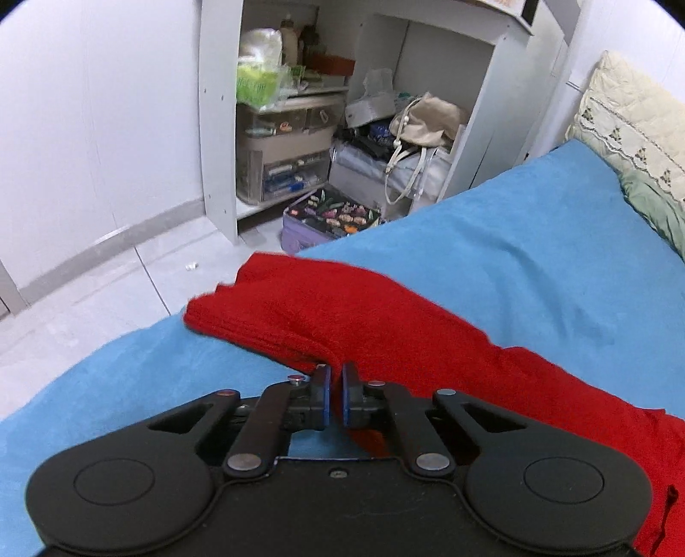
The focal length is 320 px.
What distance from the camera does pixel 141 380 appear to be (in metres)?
0.130

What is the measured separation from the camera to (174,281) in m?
0.748

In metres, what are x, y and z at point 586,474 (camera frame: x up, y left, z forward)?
(-0.039, -0.052, 0.044)

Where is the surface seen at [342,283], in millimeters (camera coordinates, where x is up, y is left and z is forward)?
(6, 0, 190)

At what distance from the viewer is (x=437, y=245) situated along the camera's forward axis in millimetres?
242

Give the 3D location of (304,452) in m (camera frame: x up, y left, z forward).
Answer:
(-0.073, 0.017, 0.133)

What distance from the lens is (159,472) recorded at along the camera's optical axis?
50 millimetres

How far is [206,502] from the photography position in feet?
0.148

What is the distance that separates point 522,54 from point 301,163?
26.19 inches

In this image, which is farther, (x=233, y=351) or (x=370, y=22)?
(x=370, y=22)

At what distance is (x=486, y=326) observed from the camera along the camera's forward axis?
0.204 metres

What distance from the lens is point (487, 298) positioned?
0.218 meters

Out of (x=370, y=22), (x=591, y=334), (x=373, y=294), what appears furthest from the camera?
(x=370, y=22)

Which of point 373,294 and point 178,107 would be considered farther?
point 178,107

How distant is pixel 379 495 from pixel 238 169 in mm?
817

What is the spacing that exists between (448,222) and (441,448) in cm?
23.7

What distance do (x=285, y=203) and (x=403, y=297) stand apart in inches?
31.45

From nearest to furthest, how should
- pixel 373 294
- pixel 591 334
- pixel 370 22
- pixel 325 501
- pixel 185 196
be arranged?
pixel 325 501, pixel 373 294, pixel 591 334, pixel 370 22, pixel 185 196

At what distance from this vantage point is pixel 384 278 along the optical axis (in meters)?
0.198

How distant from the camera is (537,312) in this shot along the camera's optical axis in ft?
0.741

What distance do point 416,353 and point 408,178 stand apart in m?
0.665

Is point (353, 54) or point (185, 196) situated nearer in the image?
point (353, 54)

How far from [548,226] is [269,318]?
36.0cm
